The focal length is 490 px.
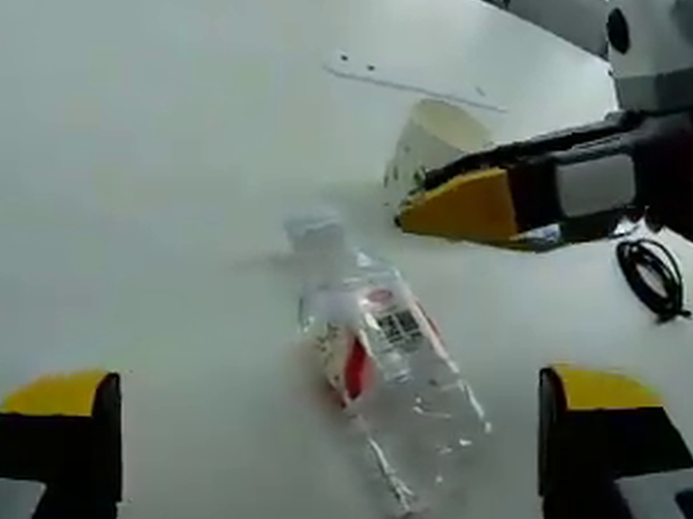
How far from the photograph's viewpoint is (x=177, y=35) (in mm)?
405

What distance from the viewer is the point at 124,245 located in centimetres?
25.1

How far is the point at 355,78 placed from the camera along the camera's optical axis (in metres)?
0.501

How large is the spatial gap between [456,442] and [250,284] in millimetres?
143

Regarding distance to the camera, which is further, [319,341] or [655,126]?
[319,341]

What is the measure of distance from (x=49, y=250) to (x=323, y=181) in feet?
0.680

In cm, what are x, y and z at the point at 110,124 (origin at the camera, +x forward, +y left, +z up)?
(30.1, 16.7, 8.9)

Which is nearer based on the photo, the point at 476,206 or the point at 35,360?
the point at 476,206

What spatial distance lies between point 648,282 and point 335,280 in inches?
17.60

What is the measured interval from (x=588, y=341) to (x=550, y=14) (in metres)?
1.758

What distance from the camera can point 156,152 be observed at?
30.5 cm

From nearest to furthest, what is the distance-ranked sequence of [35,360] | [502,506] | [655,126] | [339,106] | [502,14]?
1. [655,126]
2. [35,360]
3. [502,506]
4. [339,106]
5. [502,14]

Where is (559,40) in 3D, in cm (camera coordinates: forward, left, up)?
(133.5, -70.4, 68.0)

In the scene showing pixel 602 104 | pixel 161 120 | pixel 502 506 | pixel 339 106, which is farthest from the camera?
pixel 602 104

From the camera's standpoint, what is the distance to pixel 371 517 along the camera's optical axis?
0.217 m

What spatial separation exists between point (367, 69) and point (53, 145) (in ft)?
1.214

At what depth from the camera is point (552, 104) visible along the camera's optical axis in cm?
78.0

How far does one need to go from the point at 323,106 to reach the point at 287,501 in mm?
344

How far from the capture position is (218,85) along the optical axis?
38.3 cm

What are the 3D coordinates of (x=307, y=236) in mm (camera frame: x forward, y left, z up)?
(271, 22, 13)

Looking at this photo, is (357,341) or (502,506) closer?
(357,341)

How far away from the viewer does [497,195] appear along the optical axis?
0.540 ft

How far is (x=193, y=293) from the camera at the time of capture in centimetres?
25.5
